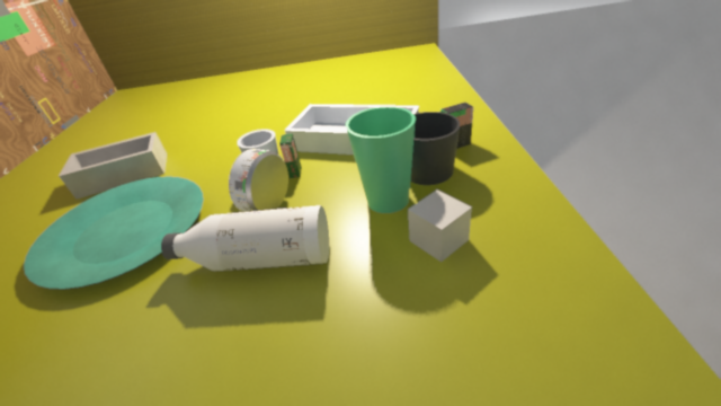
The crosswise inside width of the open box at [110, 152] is 6.4 centimetres.
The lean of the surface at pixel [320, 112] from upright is 3 deg.
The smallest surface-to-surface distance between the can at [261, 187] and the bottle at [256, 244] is 2.4 centimetres.
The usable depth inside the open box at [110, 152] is 3.9 centimetres.
